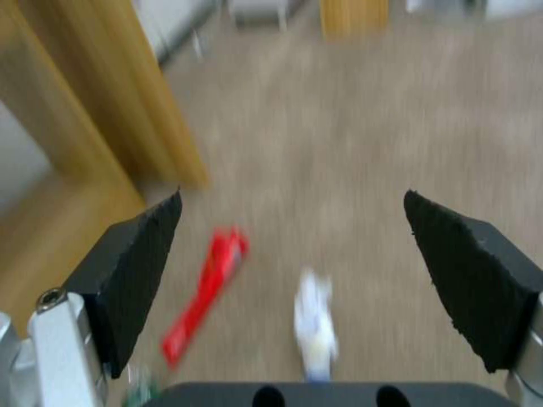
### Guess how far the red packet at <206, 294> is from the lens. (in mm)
Approximately 521 millimetres

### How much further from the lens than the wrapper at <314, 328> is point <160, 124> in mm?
Approximately 248 millimetres

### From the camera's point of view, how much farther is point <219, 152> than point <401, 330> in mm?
Approximately 370 millimetres

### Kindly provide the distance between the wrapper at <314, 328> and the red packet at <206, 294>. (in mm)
Approximately 221 millimetres

